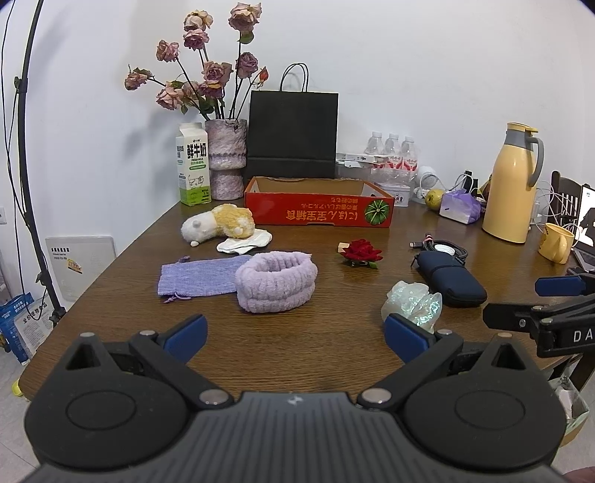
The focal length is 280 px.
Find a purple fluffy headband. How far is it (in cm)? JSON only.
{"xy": [275, 281], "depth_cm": 28.3}
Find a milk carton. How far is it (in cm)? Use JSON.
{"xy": [193, 146], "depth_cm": 67.8}
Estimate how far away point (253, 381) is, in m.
0.217
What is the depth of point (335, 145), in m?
0.748
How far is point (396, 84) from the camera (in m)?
0.781
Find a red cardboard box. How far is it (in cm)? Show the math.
Location: (311, 200)
Edge pixels: (245, 200), (393, 204)
Span in pixels = sqrt((393 - 245)**2 + (204 - 200)**2) = 148 px
Actual span ~ 32.1 cm
Depth = focal length * actual span / span in pixels = 280 * 32.1 / 148 = 60.7 cm
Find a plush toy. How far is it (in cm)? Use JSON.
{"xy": [226, 220], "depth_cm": 47.3}
